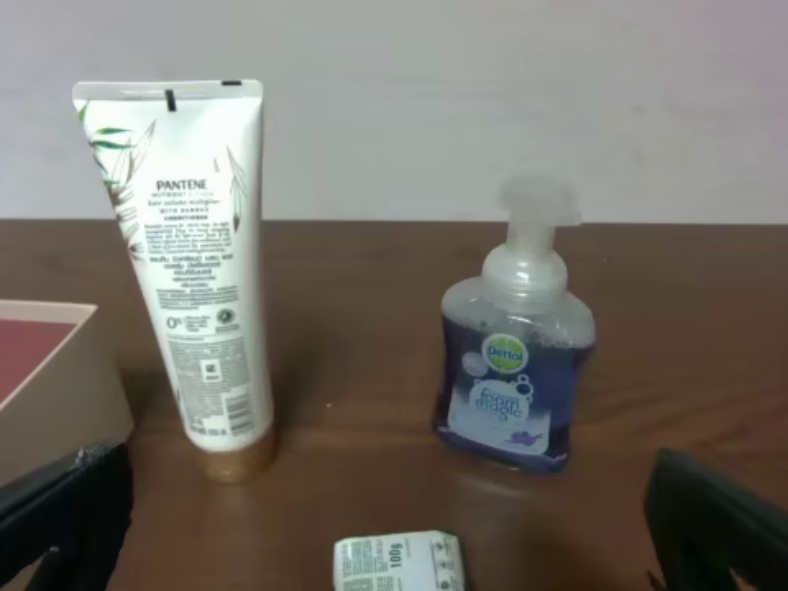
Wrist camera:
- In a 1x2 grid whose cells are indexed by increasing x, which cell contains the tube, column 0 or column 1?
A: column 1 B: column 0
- B
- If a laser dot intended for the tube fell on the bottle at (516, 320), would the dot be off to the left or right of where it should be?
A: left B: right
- B
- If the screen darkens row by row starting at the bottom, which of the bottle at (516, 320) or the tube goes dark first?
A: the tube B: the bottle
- B
